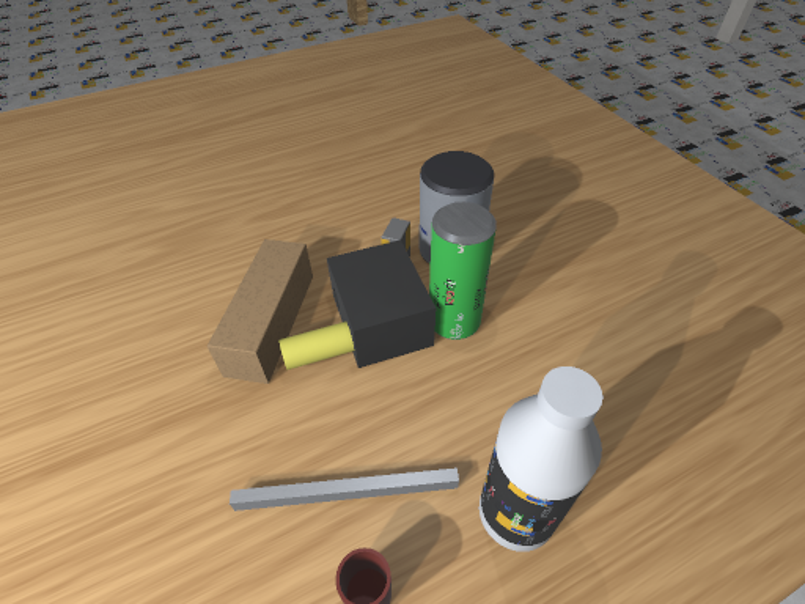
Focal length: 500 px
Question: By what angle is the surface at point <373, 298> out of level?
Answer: 0 degrees.

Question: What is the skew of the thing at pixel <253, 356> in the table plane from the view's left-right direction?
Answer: 80 degrees.

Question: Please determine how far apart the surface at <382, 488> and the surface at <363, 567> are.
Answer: 5.5 centimeters.

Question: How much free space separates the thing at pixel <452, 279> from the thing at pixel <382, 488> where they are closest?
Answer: 13.5 centimeters.

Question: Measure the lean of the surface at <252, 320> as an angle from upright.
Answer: 90 degrees.

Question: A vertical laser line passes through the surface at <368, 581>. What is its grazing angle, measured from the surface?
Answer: 90 degrees.

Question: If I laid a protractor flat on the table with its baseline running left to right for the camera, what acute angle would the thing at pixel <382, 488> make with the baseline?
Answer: 5 degrees.

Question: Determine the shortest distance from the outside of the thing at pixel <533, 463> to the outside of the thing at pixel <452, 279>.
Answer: 13.6 centimeters.

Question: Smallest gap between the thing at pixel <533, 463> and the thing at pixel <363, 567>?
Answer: 7.9 centimeters.

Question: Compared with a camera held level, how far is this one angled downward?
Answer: 49 degrees.

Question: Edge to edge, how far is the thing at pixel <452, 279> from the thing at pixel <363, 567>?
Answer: 21.2 centimeters.

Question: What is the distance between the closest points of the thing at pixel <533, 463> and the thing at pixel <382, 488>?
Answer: 1.8 centimeters.

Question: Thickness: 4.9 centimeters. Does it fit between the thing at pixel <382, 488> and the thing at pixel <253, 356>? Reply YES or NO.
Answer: YES.

